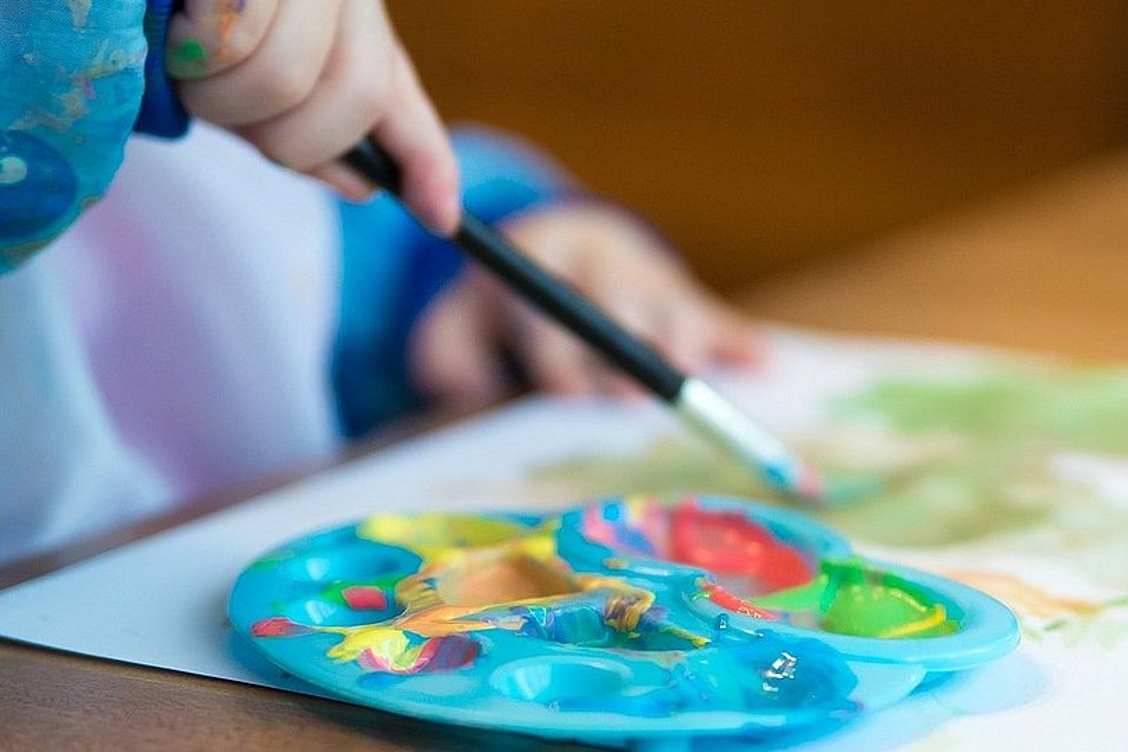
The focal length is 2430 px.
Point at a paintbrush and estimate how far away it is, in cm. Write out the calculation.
Pixel: (614, 344)
Endpoints: (355, 148), (823, 495)
Size in pixels = sqrt((823 - 355)^2 + (495 - 148)^2) = 583 px
Real size: about 12.5 cm
Distance = focal length * real size / size in pixels = 2430 * 12.5 / 583 = 52.1 cm
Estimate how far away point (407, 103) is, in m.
0.46
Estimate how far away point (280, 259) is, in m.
0.63
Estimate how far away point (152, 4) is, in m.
0.41
